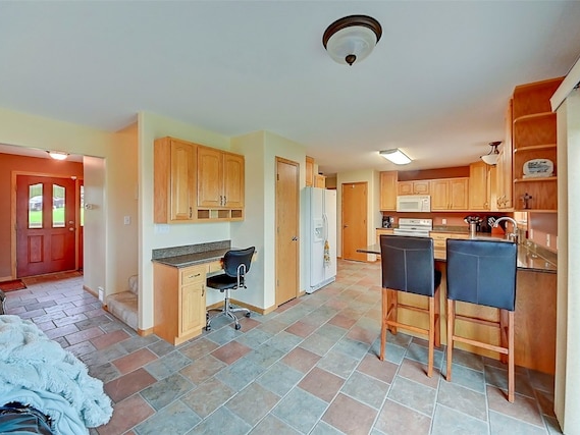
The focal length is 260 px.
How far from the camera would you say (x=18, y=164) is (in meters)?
4.96

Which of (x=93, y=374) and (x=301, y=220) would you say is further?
(x=301, y=220)

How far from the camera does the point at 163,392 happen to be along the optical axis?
1.98 meters

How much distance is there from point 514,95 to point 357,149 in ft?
7.75

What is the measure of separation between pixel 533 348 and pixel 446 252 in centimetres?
118

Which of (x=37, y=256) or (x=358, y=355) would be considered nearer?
(x=358, y=355)

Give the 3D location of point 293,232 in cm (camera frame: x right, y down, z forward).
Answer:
(5, 24, 409)

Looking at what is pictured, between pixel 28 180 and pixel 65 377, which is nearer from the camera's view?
pixel 65 377

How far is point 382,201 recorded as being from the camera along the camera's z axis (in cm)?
695

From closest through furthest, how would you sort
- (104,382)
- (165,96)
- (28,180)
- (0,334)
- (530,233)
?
(0,334) → (104,382) → (165,96) → (530,233) → (28,180)

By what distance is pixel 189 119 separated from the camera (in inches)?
123

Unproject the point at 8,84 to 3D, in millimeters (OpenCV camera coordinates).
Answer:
(-2358, -1120, 2182)

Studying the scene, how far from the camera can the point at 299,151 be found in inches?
166

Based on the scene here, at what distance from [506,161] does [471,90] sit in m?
0.87

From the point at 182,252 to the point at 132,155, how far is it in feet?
5.56

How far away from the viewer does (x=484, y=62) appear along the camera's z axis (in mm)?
1936

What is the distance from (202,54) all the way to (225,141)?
80.6 inches

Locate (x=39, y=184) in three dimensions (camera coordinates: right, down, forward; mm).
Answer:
(-5083, -662, 5282)

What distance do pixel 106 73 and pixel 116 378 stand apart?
8.03 ft

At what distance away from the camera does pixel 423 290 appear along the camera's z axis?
2265mm

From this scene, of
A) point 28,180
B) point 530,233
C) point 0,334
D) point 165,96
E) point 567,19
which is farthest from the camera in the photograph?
point 28,180

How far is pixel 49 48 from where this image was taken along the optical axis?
68.0 inches

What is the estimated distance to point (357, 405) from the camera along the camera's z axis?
1876 mm
